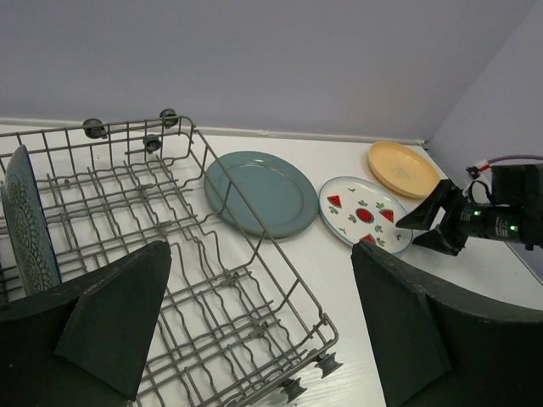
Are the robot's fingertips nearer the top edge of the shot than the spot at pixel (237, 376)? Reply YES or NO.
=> YES
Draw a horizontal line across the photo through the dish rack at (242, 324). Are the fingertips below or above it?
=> above
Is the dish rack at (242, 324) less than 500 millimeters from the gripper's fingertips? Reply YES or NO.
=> YES
